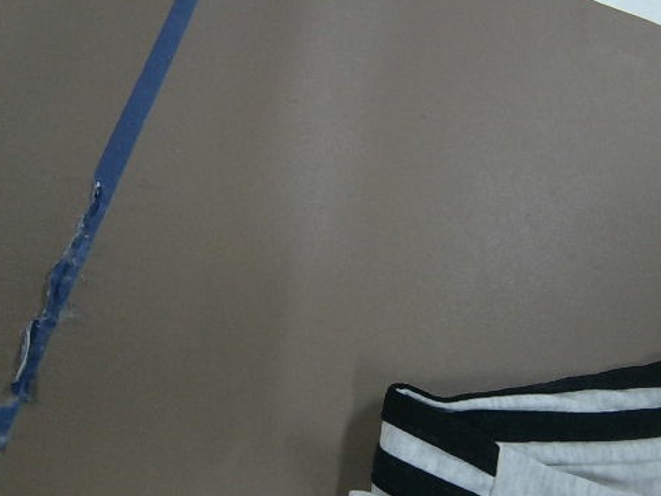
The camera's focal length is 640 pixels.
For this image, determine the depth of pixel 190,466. Around 22 centimeters.
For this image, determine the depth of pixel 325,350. Around 25 centimeters.
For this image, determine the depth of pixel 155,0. Around 30 centimeters.
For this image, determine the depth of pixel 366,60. Around 31 centimeters.
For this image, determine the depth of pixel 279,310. Around 25 centimeters.
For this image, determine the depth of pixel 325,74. Around 30 centimeters.
